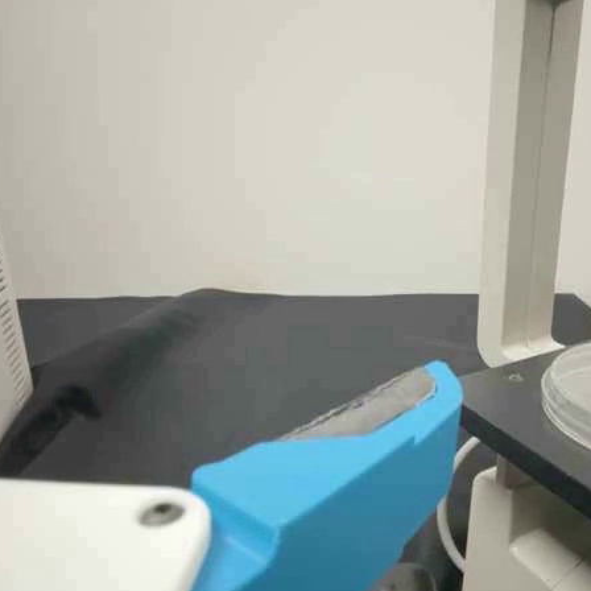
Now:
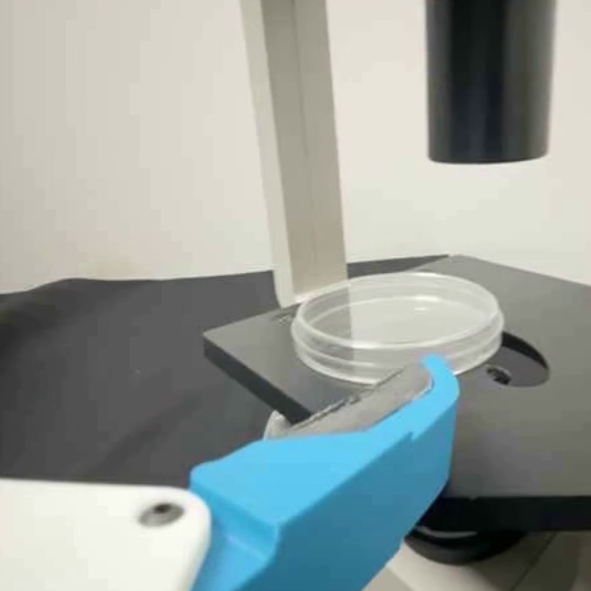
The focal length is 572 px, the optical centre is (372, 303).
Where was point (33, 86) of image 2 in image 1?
[195, 110]
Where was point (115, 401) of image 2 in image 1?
[262, 418]
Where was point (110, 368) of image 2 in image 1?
[253, 383]
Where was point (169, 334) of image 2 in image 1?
[303, 354]
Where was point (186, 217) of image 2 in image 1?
[318, 239]
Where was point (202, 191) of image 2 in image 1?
[335, 216]
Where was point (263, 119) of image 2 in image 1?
[496, 173]
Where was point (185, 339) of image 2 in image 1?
[319, 361]
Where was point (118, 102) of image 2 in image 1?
[269, 128]
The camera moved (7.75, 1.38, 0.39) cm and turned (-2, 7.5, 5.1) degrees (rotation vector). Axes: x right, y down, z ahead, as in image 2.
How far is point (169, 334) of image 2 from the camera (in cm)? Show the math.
Same point in image 1: (303, 354)
Lens distortion: small
With the camera's turn undone = (303, 354) rotated by (2, -7.5, -5.1) degrees = (230, 344)
Shift in x = 230 - 169 = 61 px
Pixels from centre = 230 - 372 = -142 px
Depth = (focal length · move right - pixels from centre · move ahead) / shift = (572 · 7.75 - (-142) · 0.39) / 61 = (4433 - (-55.38)) / 61 = 4488.38 / 61 = 73.6 cm
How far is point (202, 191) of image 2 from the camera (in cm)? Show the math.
Same point in image 1: (335, 216)
Lens distortion: small
With the camera's turn undone = (335, 216) rotated by (2, -7.5, -5.1) degrees = (250, 201)
Shift in x = 250 - 202 = 48 px
Pixels from centre = 250 - 372 = -122 px
Depth = (focal length · move right - pixels from centre · move ahead) / shift = (572 · 7.75 - (-122) · 0.39) / 48 = (4433 - (-47.58)) / 48 = 4480.58 / 48 = 93.3 cm
